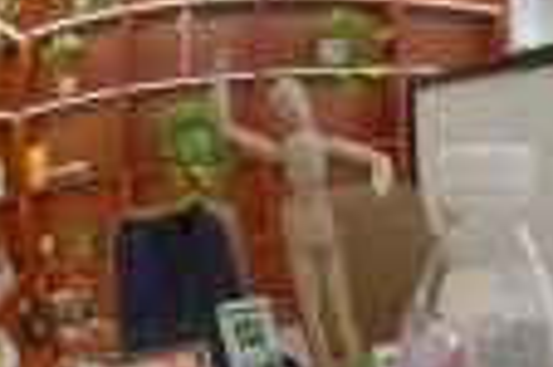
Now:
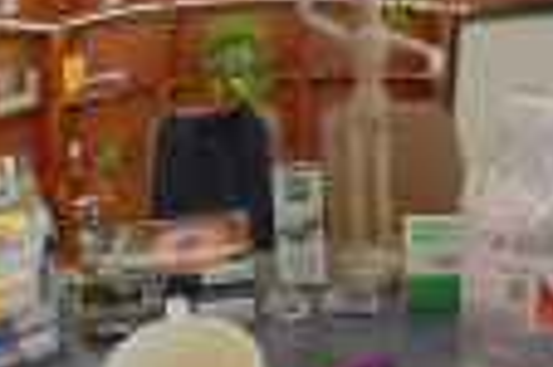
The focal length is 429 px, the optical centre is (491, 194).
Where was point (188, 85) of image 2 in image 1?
[149, 173]
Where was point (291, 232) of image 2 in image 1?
out of view
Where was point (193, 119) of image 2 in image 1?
[148, 222]
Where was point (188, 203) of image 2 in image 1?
[154, 312]
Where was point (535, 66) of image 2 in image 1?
[499, 129]
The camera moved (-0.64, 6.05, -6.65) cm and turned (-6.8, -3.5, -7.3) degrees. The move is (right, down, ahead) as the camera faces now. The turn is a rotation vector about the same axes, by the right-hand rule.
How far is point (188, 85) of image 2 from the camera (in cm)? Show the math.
In image 1: (149, 173)
Lens distortion: too large to triangulate
Depth by eye ≈ 180.8 cm
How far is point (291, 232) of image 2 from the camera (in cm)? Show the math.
In image 1: out of view, so can't triangulate
Depth by eye ≈ 41.0 cm
